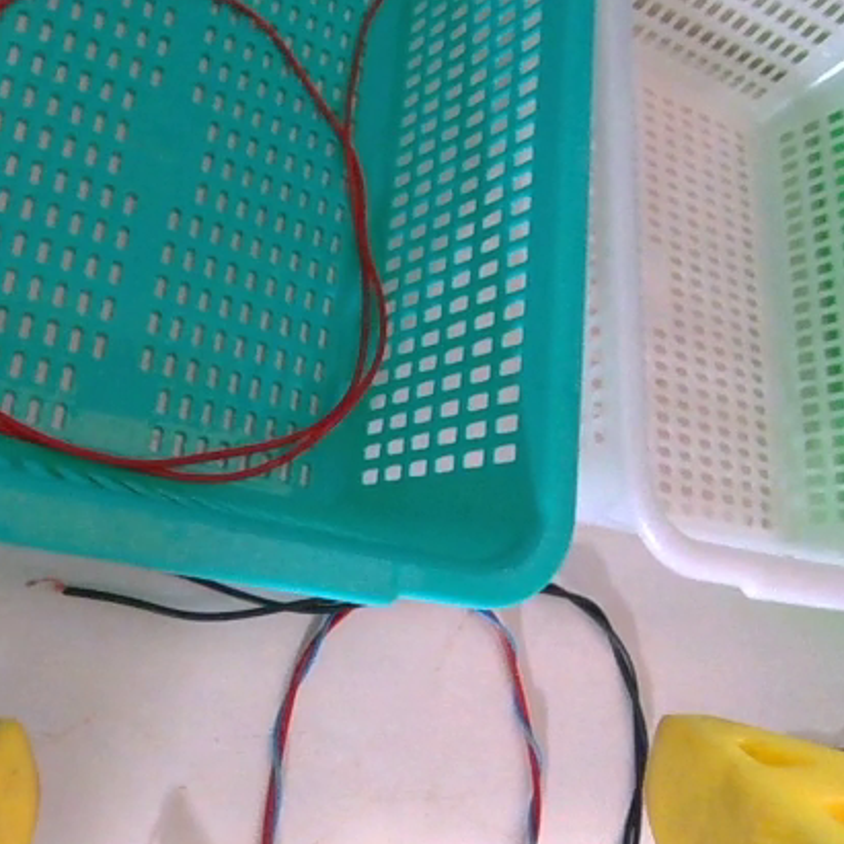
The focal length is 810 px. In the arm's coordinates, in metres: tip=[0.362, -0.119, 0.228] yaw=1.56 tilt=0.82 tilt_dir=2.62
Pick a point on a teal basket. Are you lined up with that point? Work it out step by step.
Teal basket: pixel (491, 276)
Going straight down, the gripper lands at: (54, 694)
Offset right in the image ~ 0.131 m
Offset up in the image ~ 0.147 m
Image right, in the arm's axes = (cos(yaw), sin(yaw)) = (cos(1.56), sin(1.56)) = (0.011, 1.000)
Image up, in the arm's axes = (-sin(yaw), cos(yaw)) = (-1.000, 0.011)
Move = offset right * image right + offset up * image up = 0.131 * (0.011, 1.000) + 0.147 * (-1.000, 0.011) = (-0.146, 0.133) m
New position = tip + move = (0.362, -0.119) + (-0.146, 0.133) = (0.216, 0.014) m
Length of the move = sqrt((-0.146)**2 + 0.133**2) = 0.197 m
Lined up (within 0.02 m)? 0.197 >= 0.02, so no
